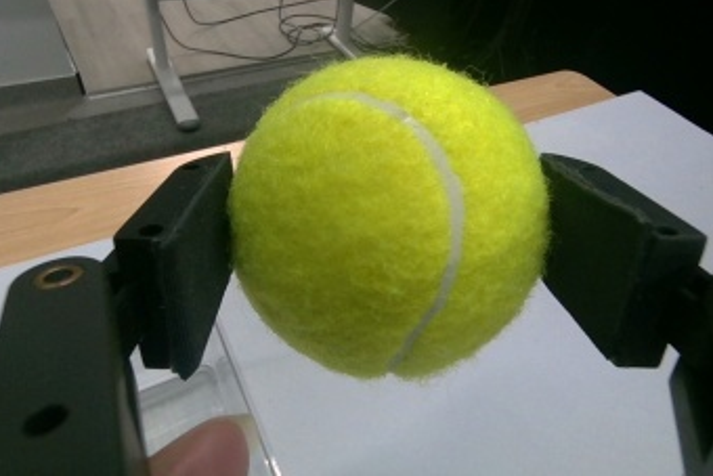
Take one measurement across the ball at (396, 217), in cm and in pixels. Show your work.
Real size ≈ 6.7 cm
Edge pixels: (231, 217), (548, 217)
Apparent size = 548 − 231 = 317 px
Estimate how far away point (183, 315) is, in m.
0.080
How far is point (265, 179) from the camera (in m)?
0.091
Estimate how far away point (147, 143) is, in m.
1.448
